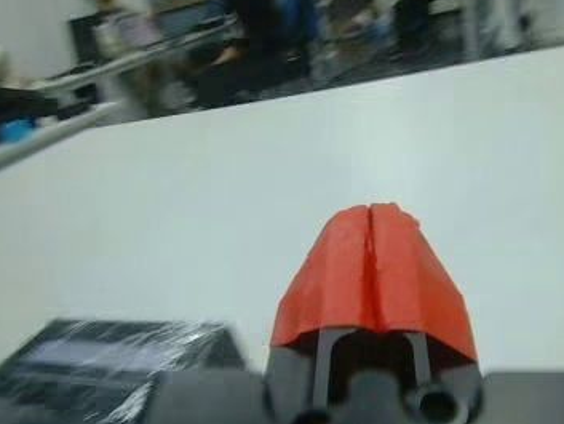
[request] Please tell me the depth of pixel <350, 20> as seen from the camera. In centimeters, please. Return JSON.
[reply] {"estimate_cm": 348.8}
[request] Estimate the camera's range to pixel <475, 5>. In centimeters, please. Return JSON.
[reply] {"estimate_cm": 274.8}
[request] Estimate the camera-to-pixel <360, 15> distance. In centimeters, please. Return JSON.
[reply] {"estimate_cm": 345.5}
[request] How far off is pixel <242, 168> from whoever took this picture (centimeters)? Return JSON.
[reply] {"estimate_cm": 49.2}
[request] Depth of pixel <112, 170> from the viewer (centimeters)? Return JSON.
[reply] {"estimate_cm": 64.2}
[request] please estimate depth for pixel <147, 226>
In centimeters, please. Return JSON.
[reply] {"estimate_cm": 42.4}
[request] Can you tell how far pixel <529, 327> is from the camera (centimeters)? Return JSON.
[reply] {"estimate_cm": 17.8}
